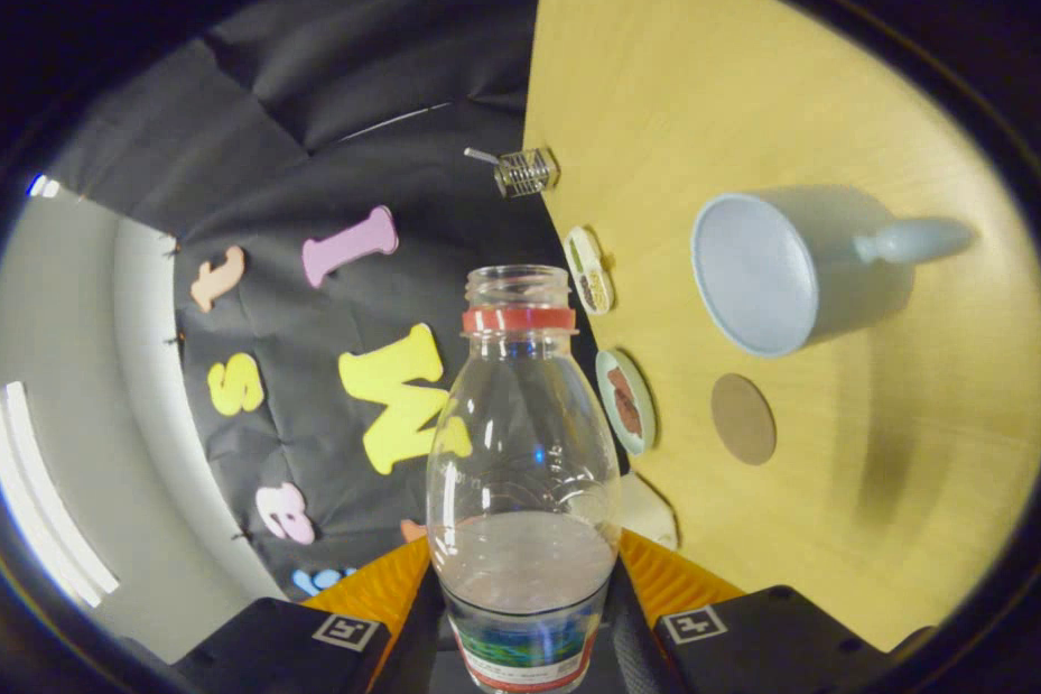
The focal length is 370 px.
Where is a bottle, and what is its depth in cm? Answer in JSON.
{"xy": [521, 525], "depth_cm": 8.8}
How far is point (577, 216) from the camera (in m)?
0.579
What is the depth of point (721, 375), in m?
0.294
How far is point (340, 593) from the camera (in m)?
0.082
